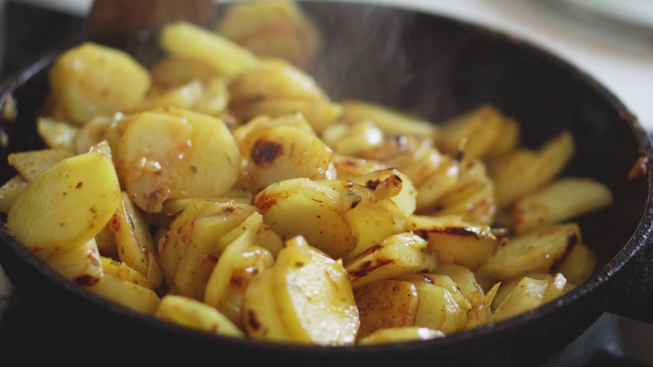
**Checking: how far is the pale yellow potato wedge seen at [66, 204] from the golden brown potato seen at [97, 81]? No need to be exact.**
13 cm

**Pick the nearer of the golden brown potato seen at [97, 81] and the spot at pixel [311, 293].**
the spot at pixel [311, 293]

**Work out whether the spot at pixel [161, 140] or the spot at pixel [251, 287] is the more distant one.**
the spot at pixel [161, 140]

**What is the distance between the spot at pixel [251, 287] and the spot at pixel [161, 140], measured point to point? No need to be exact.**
10 cm

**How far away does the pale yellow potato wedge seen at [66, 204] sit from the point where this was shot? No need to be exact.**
36 cm

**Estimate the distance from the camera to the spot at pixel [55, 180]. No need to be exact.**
37 cm

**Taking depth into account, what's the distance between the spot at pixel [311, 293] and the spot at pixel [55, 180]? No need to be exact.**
12 cm

